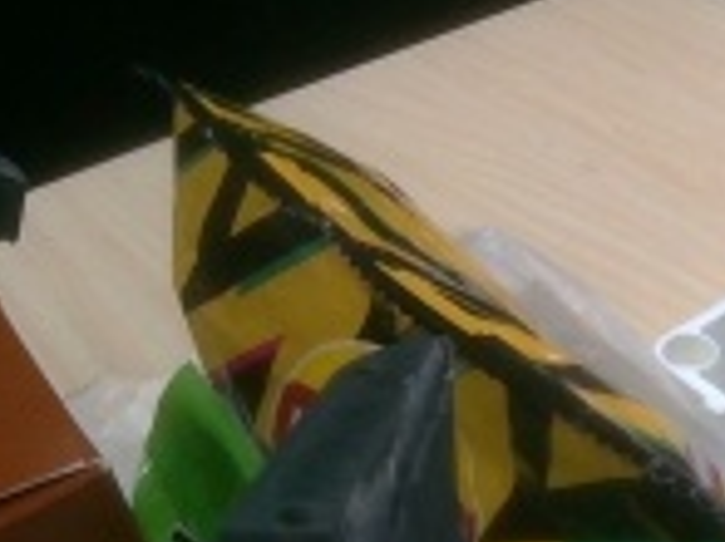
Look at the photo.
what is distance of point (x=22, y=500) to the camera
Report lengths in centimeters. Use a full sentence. Relative to the camera, point (x=22, y=500) sits at a depth of 15.3 cm.
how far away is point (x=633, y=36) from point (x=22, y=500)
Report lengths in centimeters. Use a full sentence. Going straight from point (x=22, y=500) to point (x=633, y=36) covers 56.7 cm.
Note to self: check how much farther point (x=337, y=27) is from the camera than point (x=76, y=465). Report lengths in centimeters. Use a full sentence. How much farther point (x=337, y=27) is than point (x=76, y=465) from the camera: 130.1 cm.
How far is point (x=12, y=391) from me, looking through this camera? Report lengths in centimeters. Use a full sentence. Point (x=12, y=391) lies at roughly 16.9 cm from the camera.
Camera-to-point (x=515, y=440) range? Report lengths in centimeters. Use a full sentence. Along the camera's viewing axis, point (x=515, y=440) is 13.5 cm out.
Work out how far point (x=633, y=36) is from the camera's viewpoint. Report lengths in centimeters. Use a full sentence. Point (x=633, y=36) has a depth from the camera of 65.0 cm.
